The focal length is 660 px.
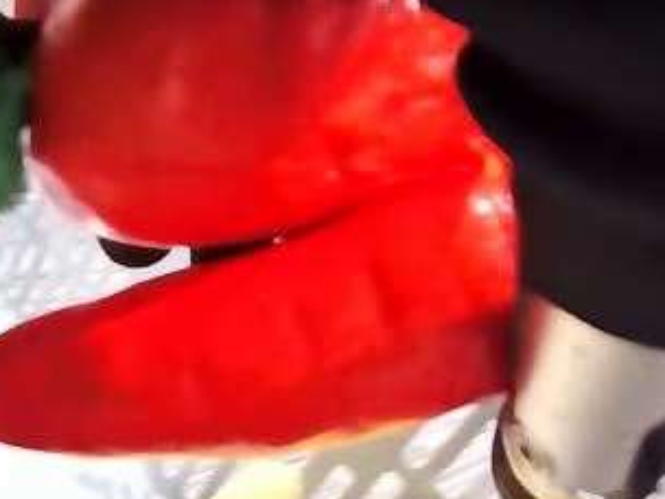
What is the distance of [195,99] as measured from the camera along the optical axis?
0.073m

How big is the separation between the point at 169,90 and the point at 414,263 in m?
0.036

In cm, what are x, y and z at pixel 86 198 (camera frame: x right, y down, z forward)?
(-3.0, -0.6, 7.9)

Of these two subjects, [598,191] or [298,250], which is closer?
[598,191]

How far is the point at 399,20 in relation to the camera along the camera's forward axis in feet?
0.251

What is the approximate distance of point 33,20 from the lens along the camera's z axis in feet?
0.254

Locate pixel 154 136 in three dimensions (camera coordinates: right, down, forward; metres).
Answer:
(-0.020, -0.013, 0.074)

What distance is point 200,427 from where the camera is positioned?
83mm

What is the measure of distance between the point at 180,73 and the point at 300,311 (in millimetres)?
32

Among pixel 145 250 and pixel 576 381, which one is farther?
pixel 145 250

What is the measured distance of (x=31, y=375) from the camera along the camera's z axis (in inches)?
3.29

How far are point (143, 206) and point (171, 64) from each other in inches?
0.68

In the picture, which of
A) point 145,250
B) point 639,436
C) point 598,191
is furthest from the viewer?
point 145,250

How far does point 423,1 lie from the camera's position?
2.50 inches

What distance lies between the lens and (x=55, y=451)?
0.085m

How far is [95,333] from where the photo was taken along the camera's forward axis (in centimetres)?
8.4

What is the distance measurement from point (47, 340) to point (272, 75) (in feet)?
0.149

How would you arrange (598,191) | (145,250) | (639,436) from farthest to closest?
(145,250) > (639,436) > (598,191)

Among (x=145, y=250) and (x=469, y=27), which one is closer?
(x=469, y=27)

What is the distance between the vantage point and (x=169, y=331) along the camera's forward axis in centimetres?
8.3

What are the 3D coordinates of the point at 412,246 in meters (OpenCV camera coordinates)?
(0.010, 0.000, 0.084)

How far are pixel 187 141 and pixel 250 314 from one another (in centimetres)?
2.3
